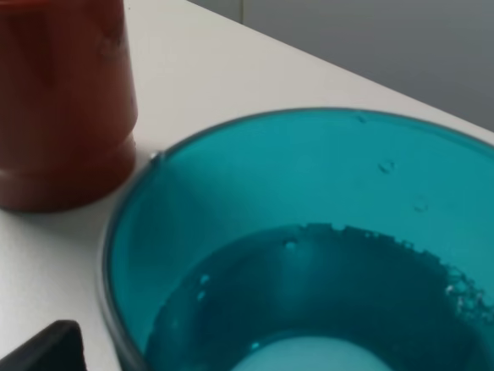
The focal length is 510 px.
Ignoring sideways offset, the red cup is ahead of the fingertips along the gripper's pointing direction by 10.3 cm.
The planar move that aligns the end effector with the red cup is 7.7 cm left and 2.9 cm up.
